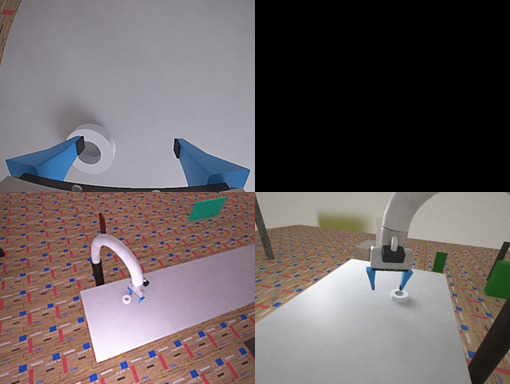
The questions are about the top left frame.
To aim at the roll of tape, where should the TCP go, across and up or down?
About 3.1 centimetres to the left and 1.7 centimetres down.
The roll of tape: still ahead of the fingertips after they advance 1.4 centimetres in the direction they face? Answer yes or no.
yes
